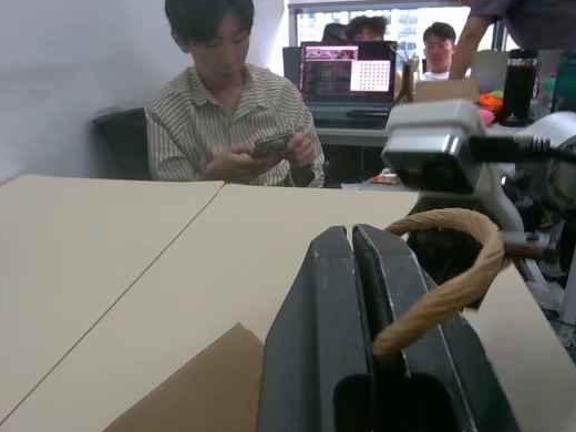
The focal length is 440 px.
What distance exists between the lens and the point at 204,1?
87.6 centimetres

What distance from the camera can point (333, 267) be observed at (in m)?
0.073

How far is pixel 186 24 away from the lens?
0.895 metres

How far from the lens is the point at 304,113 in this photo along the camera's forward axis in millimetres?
1128

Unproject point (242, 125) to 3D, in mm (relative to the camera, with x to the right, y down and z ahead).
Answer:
(-108, -213, 1035)

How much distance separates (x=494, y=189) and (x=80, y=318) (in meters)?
0.385

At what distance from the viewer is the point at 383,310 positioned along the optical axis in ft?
0.215

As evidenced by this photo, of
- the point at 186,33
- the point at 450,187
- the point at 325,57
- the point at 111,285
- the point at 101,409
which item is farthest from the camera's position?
the point at 325,57

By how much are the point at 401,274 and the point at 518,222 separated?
23.9 centimetres

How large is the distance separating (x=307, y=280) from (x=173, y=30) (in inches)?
38.46

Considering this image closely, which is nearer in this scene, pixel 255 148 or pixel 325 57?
pixel 255 148

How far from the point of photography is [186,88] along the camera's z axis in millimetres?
1006

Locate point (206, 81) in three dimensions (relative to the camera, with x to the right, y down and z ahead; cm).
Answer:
(-18.5, -30.7, 99.6)

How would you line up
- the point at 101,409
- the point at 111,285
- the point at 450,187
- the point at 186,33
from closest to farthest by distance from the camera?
the point at 450,187
the point at 101,409
the point at 111,285
the point at 186,33

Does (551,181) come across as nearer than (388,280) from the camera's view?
No

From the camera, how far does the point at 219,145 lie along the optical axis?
1026 mm

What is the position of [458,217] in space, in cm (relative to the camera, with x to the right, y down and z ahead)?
(3.4, 0.0, 8.8)

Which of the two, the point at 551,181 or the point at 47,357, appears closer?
the point at 551,181

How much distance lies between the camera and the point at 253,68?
1067mm

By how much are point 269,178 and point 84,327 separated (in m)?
0.630

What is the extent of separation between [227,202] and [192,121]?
0.357 metres

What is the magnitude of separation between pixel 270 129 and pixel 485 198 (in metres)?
0.845

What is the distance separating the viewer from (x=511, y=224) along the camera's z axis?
0.269 meters
